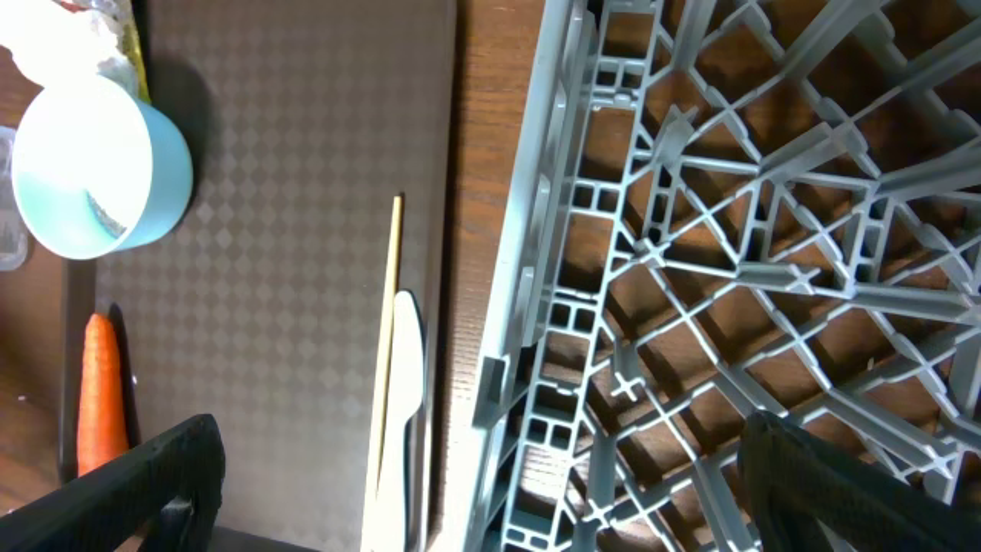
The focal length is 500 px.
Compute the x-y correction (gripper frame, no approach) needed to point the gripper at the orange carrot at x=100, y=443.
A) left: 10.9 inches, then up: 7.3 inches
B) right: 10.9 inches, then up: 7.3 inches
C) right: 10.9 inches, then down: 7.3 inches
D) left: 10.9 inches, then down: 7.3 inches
D
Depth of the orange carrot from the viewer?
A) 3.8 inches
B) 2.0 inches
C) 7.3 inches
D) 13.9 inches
D
